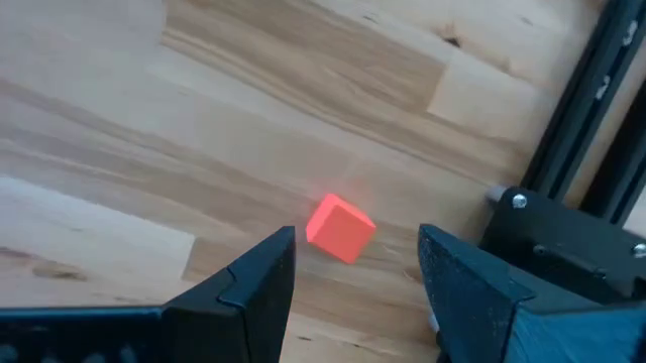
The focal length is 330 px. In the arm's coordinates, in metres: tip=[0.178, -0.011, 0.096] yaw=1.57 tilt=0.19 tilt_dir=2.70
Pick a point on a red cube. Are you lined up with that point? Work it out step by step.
Red cube: pixel (340, 228)
Spot straight below the gripper: (331, 176)
Error right in the picture ≈ 0.002 m
Error up in the picture ≈ -0.024 m
Picture right, in the arm's axes = (cos(yaw), sin(yaw)) = (cos(1.57), sin(1.57)) = (0.001, 1.000)
Picture up, in the arm's axes = (-sin(yaw), cos(yaw)) = (-1.000, 0.001)
Move = error right × picture right + error up × picture up = 0.002 × (0.001, 1.000) + (-0.024) × (-1.000, 0.001) = (0.024, 0.002) m
New position = tip + move = (0.178, -0.011) + (0.024, 0.002) = (0.202, -0.009) m
Distance to move = √(0.024² + 0.002²) = 0.024 m
Lined up (within 0.02 m)? 0.024 ≥ 0.02, so no
